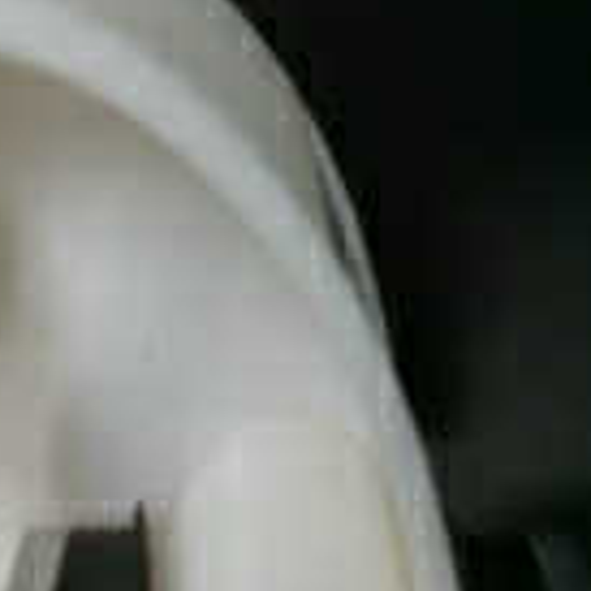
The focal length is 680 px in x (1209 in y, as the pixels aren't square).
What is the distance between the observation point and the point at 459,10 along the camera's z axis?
9.1 cm

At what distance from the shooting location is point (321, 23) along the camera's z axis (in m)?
0.090

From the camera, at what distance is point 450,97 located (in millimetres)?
93

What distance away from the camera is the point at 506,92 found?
94mm

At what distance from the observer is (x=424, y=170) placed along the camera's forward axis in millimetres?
95

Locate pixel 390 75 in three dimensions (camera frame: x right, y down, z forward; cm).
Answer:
(1.3, -1.7, 9.2)

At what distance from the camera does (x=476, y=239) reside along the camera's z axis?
0.098 meters

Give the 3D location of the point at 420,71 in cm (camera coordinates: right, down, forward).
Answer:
(1.7, -1.7, 9.2)

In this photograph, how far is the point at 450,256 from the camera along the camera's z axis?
9.8 centimetres

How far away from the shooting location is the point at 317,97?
0.092m

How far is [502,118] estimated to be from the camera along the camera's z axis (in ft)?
0.311
